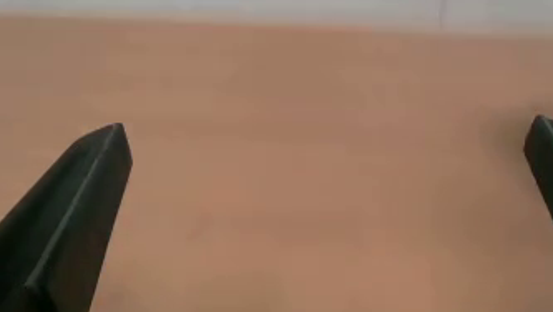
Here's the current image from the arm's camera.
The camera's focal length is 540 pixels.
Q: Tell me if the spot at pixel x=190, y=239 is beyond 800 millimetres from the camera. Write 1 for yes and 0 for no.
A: 0
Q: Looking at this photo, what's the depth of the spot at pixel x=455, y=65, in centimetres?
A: 63.4 centimetres
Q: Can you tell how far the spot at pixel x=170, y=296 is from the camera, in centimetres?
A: 39.1 centimetres
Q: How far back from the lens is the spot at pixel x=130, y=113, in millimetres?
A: 570 millimetres
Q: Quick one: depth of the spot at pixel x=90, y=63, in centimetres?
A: 66.0 centimetres
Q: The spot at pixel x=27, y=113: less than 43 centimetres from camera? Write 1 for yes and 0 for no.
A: 0
